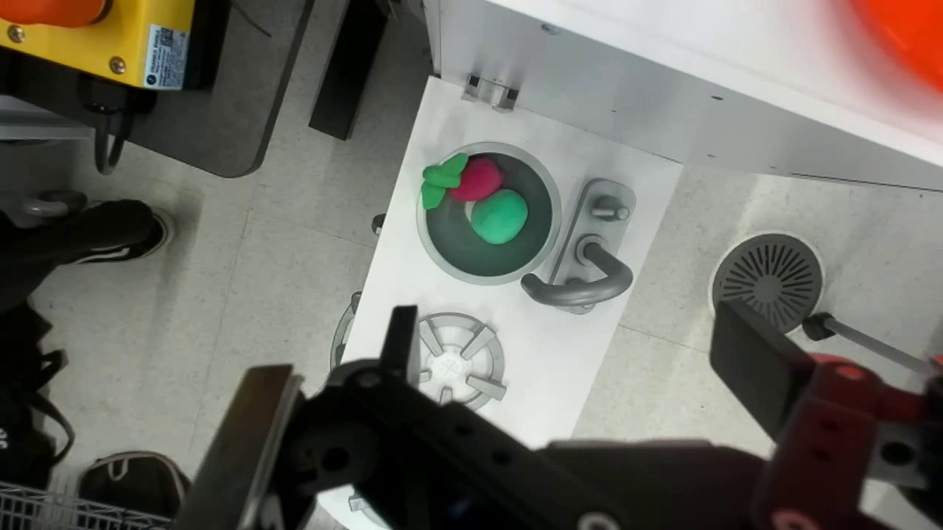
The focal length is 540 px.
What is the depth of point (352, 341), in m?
0.64
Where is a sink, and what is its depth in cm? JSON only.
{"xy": [472, 259], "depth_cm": 62.2}
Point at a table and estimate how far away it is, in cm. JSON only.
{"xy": [545, 354], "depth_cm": 65.0}
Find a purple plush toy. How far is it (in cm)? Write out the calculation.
Position in the image: (479, 179)
Endpoints: (465, 202), (493, 161)
Apparent span = √((493 - 465)² + (202 - 161)²) = 50 px
Physical span ≈ 5.3 cm
Distance = focal length × physical span / apparent span = 540 × 5.3 / 50 = 57.2 cm
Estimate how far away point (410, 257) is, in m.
0.61
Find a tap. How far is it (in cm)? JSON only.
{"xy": [584, 294], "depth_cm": 46.6}
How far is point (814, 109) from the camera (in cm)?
22.0
